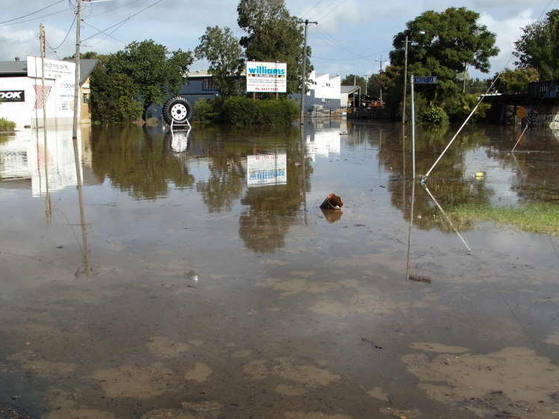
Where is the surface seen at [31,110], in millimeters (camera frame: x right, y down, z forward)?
(-21507, -8628, 55342)

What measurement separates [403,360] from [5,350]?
3.30 meters

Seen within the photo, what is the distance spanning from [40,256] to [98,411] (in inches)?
183

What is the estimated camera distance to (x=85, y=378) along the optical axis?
4.89 meters

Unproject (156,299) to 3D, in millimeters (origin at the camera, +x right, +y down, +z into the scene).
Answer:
(-1293, 941, 6797)

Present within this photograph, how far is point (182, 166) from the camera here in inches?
812

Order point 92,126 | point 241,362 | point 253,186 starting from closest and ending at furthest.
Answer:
point 241,362 → point 253,186 → point 92,126

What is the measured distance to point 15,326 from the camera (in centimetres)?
592

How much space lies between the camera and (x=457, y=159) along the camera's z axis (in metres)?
23.8

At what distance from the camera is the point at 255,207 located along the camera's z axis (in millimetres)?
12564

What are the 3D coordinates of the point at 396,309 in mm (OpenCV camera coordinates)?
(1168, 997, 6530)

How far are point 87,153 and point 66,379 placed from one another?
74.0 ft

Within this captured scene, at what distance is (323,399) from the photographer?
15.2ft

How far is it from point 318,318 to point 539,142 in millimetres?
31745

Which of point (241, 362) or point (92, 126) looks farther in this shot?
point (92, 126)

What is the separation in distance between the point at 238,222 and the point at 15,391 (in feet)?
21.9

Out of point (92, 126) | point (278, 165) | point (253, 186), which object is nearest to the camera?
point (253, 186)

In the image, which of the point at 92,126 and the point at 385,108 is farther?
the point at 385,108

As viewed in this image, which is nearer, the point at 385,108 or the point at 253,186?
the point at 253,186

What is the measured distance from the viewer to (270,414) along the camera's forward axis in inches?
174

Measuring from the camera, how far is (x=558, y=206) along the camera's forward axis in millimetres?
12456

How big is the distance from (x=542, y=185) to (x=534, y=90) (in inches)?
1576

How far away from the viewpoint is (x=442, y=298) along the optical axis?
6.92 meters
